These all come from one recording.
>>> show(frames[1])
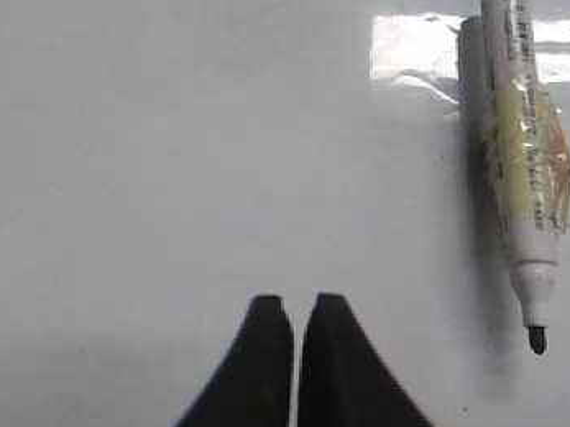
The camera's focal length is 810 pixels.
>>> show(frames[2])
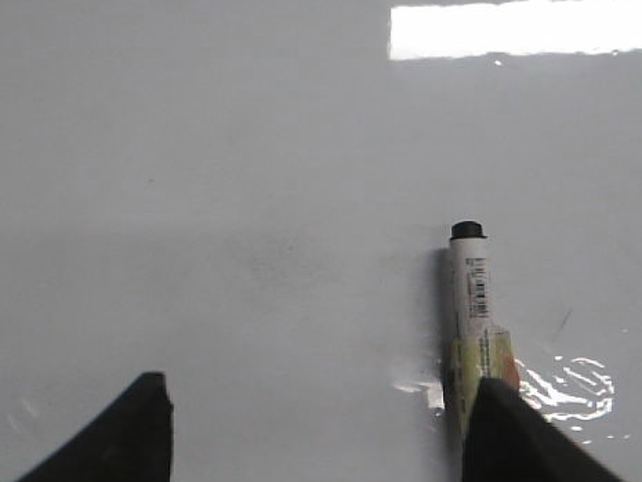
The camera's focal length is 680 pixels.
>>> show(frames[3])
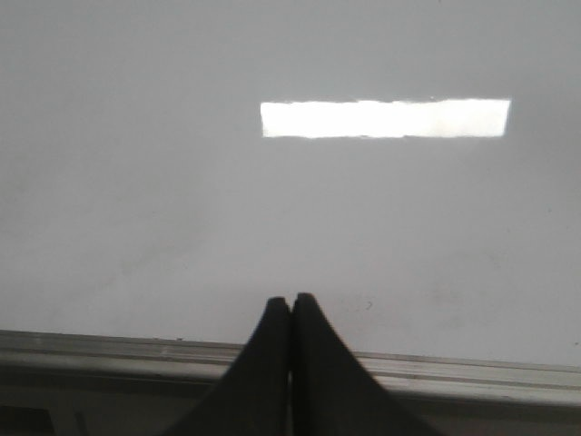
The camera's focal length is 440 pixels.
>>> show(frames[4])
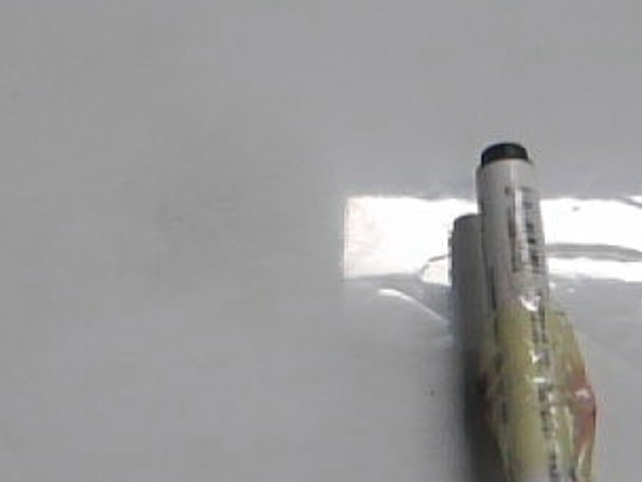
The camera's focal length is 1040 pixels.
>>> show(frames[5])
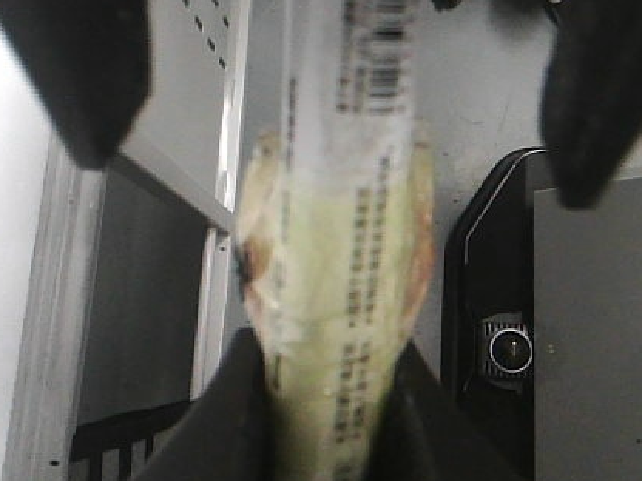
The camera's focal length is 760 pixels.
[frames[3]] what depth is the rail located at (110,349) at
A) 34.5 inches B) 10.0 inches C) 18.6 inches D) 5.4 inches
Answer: B
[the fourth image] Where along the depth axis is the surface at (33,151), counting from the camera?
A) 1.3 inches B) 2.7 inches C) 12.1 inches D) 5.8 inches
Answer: C
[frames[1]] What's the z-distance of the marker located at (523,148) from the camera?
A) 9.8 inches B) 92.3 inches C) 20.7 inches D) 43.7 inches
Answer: A
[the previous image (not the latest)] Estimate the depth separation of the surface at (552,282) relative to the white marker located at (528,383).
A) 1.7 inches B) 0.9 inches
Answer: A
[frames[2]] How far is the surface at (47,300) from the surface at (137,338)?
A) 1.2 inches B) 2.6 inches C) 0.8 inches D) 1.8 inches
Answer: D
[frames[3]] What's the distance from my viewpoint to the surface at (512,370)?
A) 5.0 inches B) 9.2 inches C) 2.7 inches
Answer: B
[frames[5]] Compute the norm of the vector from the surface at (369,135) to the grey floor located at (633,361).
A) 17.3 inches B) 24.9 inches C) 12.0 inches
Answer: B
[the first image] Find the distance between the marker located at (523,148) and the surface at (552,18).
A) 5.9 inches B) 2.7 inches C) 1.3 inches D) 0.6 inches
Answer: B
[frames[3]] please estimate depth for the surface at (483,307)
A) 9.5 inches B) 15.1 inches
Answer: A
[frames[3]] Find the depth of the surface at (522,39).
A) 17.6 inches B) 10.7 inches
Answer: B
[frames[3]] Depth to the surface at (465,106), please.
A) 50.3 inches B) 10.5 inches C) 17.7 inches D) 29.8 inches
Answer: B
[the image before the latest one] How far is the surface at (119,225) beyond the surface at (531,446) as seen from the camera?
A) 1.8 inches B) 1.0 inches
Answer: A
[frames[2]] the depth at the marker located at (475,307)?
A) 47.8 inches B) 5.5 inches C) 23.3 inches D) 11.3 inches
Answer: D
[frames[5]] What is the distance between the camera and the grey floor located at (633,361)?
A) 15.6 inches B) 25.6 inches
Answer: B
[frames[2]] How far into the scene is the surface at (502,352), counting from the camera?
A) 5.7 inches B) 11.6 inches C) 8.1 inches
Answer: B
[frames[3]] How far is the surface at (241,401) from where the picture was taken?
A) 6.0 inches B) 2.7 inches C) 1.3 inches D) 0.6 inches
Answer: B
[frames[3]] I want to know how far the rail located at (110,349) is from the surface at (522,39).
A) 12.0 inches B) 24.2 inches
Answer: A
